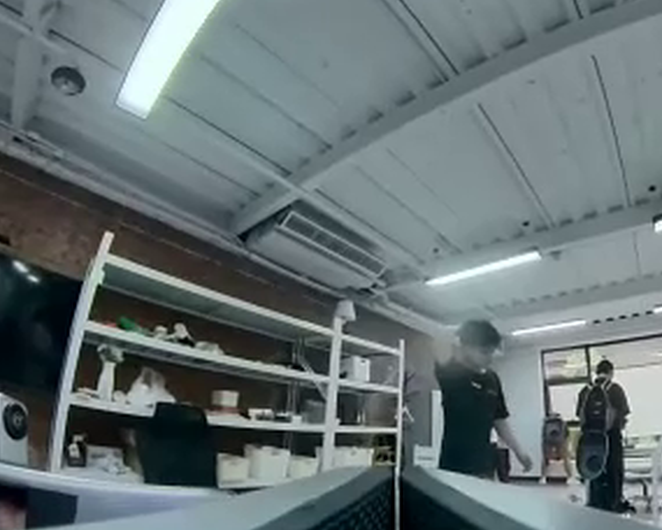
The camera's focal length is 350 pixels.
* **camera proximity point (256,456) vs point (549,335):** point (256,456)
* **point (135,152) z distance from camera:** 2.9 m
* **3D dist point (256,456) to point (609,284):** 4.8 m
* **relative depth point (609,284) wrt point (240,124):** 1.3 m
